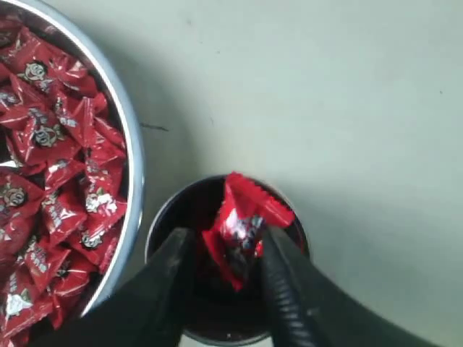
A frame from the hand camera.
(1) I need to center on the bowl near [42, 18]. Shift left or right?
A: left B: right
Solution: A
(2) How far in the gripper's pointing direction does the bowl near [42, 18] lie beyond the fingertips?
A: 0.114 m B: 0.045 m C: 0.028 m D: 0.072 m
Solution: A
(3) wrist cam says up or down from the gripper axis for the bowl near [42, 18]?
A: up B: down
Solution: A
